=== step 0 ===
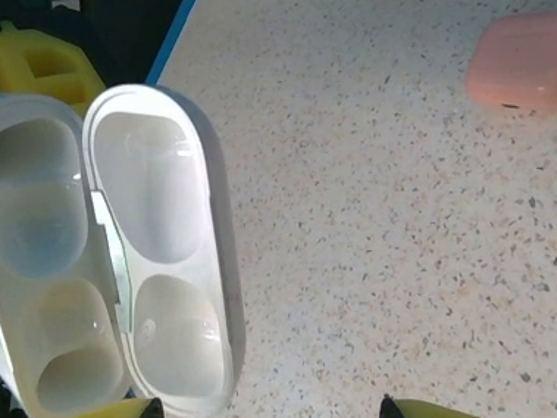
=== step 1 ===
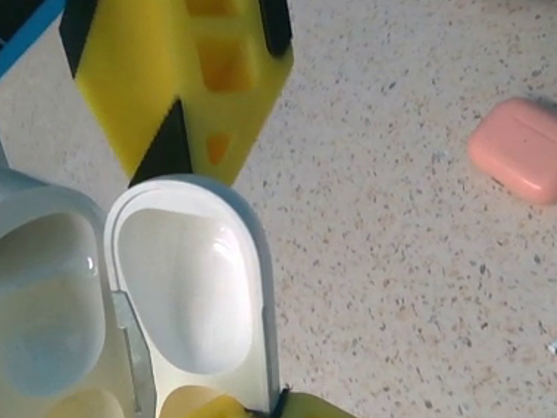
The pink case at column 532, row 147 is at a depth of 29.2cm.
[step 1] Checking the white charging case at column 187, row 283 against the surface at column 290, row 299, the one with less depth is the white charging case at column 187, row 283.
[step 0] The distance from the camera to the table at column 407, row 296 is 28.7cm.
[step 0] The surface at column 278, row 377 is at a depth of 33.9cm.
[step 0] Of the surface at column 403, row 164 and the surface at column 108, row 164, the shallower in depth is the surface at column 108, row 164.
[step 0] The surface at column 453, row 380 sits 25.2cm from the camera.
